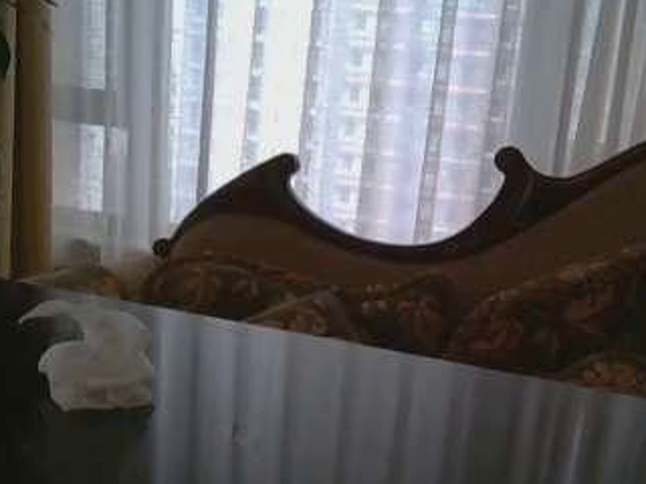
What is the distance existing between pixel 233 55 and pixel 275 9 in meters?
0.203

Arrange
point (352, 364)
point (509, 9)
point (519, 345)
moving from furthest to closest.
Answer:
point (509, 9) → point (519, 345) → point (352, 364)

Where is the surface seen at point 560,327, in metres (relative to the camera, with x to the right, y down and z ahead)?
(0.469, 0.168, 1.513)

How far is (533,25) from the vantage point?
2336mm

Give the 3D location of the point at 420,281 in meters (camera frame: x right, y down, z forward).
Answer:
(0.218, 0.087, 1.727)

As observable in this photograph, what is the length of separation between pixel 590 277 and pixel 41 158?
203.5 cm

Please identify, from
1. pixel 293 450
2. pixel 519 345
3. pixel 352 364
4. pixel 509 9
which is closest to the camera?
pixel 293 450

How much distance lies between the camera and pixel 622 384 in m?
1.340

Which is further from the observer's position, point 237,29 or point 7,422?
point 237,29

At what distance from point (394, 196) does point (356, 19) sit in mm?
551

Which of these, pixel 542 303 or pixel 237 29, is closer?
pixel 542 303

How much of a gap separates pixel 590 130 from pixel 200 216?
1154 millimetres

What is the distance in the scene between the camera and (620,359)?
4.675 feet

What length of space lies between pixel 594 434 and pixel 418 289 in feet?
4.016

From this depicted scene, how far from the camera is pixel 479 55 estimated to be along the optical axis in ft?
7.846

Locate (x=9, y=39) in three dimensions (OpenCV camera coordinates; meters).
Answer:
(-0.855, -0.550, 2.336)

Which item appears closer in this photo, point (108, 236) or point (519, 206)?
point (519, 206)

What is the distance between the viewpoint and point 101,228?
2.931m

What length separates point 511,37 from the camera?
2353 millimetres

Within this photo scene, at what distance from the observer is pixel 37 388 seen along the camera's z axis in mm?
499

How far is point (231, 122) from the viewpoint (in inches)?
105.87

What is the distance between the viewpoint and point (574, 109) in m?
2.318

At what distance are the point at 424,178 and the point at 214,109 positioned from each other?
0.741 m
